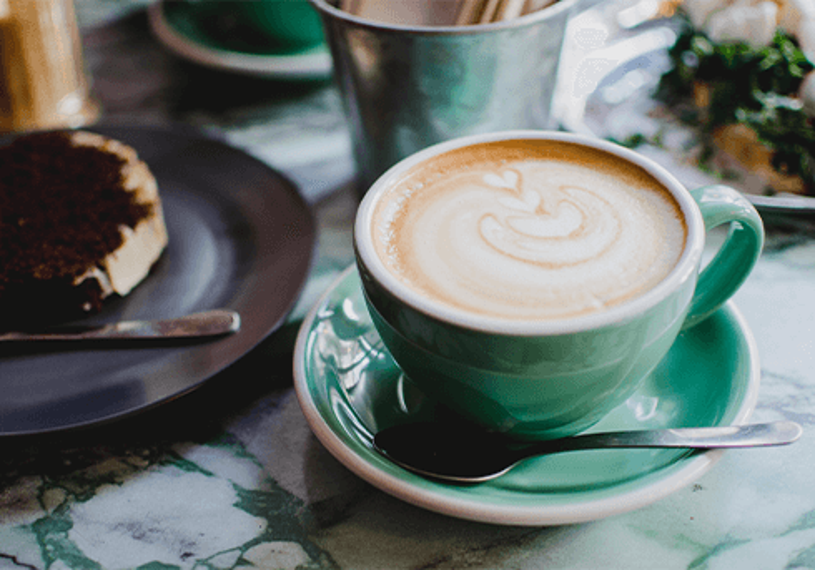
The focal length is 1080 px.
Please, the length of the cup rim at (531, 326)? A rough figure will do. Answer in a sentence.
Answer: Tip to tip, the cup rim at (531, 326) measures about 102 mm.
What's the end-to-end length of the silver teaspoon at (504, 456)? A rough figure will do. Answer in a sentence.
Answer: The object referred to as the silver teaspoon at (504, 456) is roughly 127 mm long.
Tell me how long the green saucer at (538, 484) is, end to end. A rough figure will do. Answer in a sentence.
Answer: The longest side of the green saucer at (538, 484) is approximately 143 mm.
